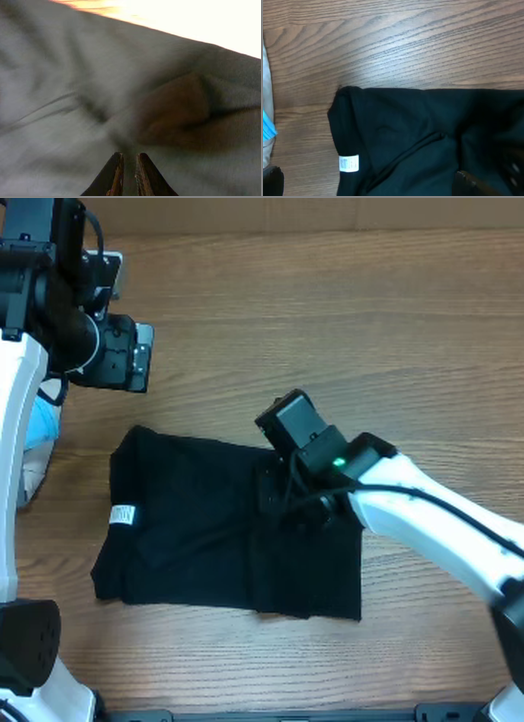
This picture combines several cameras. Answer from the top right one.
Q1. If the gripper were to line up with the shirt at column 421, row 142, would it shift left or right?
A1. right

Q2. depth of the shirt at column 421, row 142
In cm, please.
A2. The shirt at column 421, row 142 sits about 33.9 cm away.

